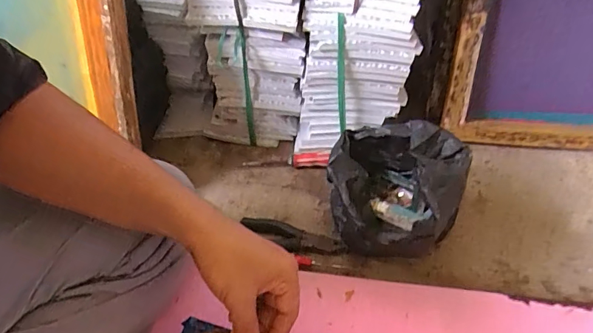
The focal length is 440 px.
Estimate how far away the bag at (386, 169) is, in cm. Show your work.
Endpoints: (327, 176), (468, 176)
Physical size ≈ 18.5 cm
Size in pixels = 468 − 327 = 141 px
Depth = focal length × physical size ÷ size in pixels = 440 × 18.5 ÷ 141 = 57.7 cm
